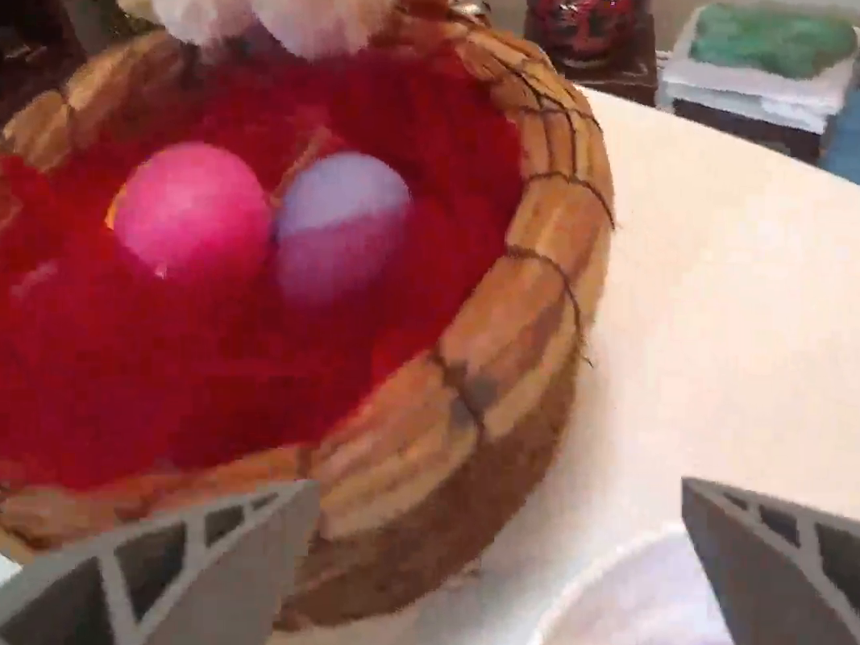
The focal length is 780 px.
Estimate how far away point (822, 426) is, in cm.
30.9
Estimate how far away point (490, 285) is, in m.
0.200
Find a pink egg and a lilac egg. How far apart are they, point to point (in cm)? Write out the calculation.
Pink egg: at (187, 215), depth ≈ 19.1 cm
Lilac egg: at (345, 210), depth ≈ 21.3 cm
Difference in the image plane ≈ 3.5 cm
Depth difference = 21.3 - 19.1 = 2.2 cm
Straight-line distance = √(difference in the image plane² + depth difference²) = √(3.5² + 2.2²) = 4.1 cm
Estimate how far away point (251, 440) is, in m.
0.183
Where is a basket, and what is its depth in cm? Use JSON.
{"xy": [445, 449], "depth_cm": 17.9}
